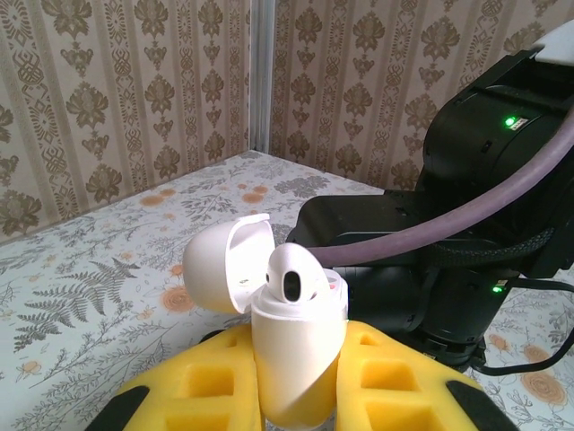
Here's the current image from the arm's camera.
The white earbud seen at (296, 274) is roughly 1.2 cm across.
